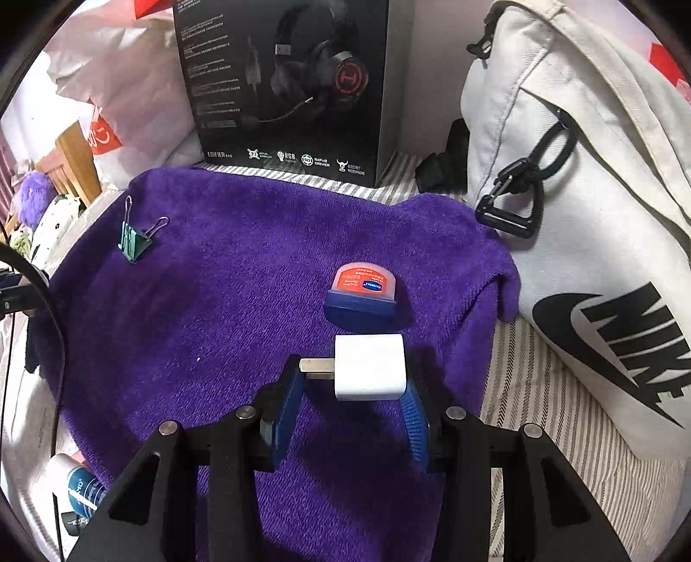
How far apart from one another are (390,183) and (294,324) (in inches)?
6.43

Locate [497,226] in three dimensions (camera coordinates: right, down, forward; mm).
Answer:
(68, -31, 108)

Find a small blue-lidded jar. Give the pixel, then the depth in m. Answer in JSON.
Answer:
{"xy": [363, 292], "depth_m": 0.131}

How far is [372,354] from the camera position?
0.345 ft

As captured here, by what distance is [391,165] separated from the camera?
0.248 metres

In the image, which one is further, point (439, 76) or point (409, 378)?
point (439, 76)

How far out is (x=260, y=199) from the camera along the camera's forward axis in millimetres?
170

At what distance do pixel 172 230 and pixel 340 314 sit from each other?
174 mm

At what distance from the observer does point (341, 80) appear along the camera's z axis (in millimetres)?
147

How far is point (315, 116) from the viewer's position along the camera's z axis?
0.588ft

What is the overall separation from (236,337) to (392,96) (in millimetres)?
213

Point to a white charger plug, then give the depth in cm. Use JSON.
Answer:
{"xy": [370, 368], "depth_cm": 10.3}

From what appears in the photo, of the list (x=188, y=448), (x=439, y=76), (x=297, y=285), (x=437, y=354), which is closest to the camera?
(x=188, y=448)

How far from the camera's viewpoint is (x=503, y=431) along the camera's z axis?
0.229 ft

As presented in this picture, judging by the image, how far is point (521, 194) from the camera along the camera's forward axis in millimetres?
95

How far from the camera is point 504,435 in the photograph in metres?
0.068

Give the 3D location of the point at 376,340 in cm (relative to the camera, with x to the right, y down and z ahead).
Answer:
(1.0, 1.9, 10.8)

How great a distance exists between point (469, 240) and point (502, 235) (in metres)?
0.019

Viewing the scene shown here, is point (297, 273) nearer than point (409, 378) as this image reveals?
No
